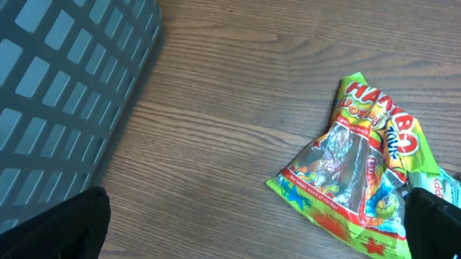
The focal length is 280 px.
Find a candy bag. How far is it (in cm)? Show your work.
Location: (341, 182)
Edge pixels: (329, 231), (413, 117)
Size in pixels = √((413 - 329)² + (231 - 117)²) = 142 px
Physical size ≈ 13.5 cm
Distance from the camera = focal length · physical size / size in pixels = 280 · 13.5 / 142 = 26.6 cm
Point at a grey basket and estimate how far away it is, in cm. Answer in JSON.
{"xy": [70, 34], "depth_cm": 20.3}
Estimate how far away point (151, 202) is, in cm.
31.3
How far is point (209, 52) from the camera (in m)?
0.364
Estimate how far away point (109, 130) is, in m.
0.290
